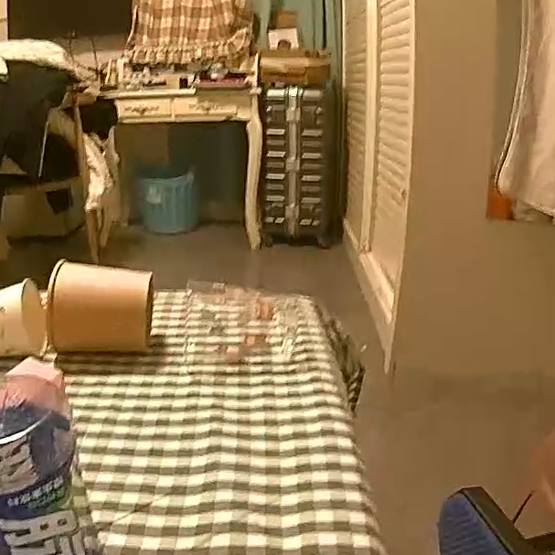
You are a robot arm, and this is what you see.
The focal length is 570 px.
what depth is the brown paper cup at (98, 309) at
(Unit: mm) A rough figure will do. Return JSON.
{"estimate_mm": 486}
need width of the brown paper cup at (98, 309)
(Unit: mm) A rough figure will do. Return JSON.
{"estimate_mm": 93}
